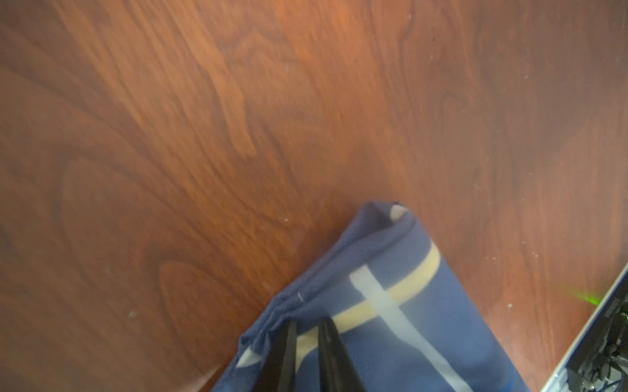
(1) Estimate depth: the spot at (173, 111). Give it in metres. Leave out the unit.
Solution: 0.072
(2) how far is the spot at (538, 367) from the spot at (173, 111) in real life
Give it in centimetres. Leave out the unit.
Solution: 37.0
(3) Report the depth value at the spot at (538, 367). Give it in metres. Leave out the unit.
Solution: 0.224
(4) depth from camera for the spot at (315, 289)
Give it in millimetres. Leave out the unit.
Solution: 94
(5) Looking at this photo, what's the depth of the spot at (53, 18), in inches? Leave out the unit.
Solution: 2.3
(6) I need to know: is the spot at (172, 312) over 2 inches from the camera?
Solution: Yes
